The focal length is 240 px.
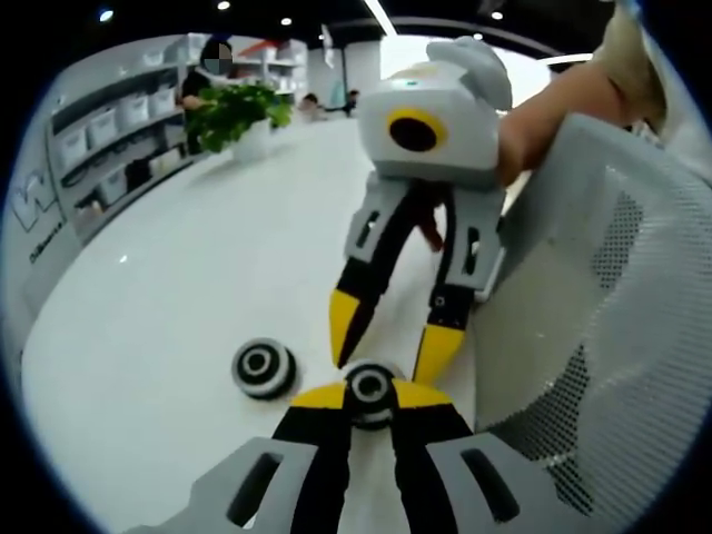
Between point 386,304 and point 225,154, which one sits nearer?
point 386,304

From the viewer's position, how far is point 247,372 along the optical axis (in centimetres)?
12.9

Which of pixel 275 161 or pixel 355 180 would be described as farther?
pixel 275 161

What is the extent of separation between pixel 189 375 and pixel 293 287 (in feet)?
0.417

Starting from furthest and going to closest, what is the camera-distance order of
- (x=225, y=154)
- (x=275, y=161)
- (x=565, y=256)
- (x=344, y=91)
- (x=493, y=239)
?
1. (x=344, y=91)
2. (x=225, y=154)
3. (x=275, y=161)
4. (x=565, y=256)
5. (x=493, y=239)

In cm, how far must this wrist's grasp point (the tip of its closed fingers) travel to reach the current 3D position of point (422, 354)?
3.2

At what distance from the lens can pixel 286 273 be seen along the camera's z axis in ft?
0.751

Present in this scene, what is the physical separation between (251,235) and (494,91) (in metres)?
0.306

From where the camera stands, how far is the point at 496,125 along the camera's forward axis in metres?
0.090

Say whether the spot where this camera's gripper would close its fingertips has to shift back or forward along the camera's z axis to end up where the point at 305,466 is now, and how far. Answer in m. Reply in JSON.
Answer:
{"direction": "back", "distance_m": 0.068}

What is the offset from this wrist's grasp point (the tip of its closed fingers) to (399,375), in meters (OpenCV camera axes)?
(0.018, 0.003, 0.015)

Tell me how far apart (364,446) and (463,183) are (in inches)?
6.54

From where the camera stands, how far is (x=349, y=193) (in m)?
0.368

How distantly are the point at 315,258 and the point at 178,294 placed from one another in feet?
0.563

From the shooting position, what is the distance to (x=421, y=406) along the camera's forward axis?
0.085m

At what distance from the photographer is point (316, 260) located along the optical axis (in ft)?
0.793

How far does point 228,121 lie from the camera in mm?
515

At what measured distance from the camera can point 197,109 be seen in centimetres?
47.0

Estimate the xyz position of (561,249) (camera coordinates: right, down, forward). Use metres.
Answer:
(0.159, -0.019, 0.141)

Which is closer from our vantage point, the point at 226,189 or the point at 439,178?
the point at 439,178

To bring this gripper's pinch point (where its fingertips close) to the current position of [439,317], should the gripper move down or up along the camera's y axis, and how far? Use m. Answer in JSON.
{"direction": "up", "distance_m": 0.035}

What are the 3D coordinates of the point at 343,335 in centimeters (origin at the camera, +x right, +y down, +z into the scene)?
(-1.3, 3.9, 14.3)

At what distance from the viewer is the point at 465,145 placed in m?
0.093

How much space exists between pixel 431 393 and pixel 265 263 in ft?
0.703

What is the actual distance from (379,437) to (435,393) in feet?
0.182

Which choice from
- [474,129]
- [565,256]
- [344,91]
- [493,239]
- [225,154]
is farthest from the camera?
[344,91]

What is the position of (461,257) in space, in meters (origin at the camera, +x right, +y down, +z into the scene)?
(0.053, -0.008, 0.121)
